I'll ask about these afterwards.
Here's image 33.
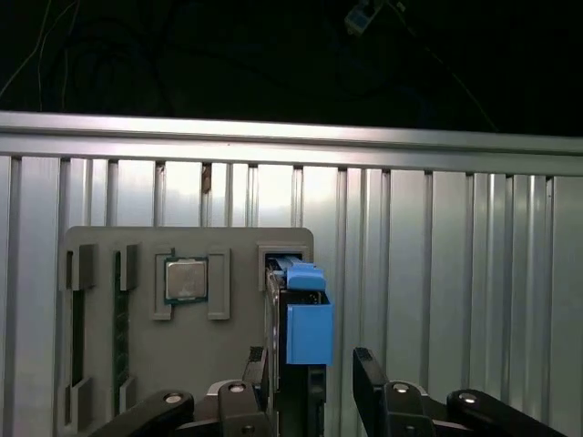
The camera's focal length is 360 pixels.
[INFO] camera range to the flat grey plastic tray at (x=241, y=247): 30.7 cm
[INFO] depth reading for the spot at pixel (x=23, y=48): 107.5 cm
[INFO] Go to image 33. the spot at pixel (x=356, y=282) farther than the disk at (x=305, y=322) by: 16.5 cm
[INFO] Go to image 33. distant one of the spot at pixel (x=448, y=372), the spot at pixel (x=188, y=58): the spot at pixel (x=188, y=58)
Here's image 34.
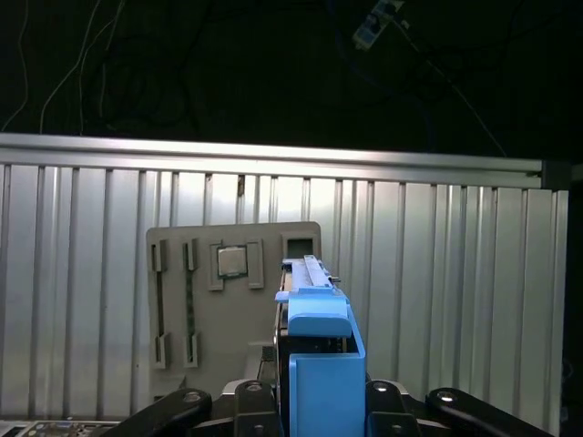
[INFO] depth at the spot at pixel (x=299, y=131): 127.1 cm
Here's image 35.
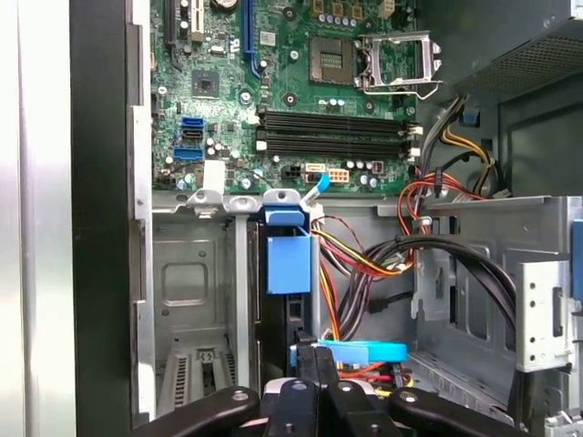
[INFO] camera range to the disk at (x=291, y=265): 16.7 cm
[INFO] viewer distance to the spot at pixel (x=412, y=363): 30.4 cm
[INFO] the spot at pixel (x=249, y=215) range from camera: 16.6 cm
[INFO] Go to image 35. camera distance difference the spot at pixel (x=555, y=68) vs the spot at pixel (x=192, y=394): 6.3 cm
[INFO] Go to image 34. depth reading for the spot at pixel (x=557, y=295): 45.4 cm
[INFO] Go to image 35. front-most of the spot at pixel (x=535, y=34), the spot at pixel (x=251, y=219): the spot at pixel (x=251, y=219)
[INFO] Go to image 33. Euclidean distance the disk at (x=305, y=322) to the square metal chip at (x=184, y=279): 16.6 cm
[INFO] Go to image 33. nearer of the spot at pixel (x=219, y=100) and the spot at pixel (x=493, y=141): the spot at pixel (x=493, y=141)
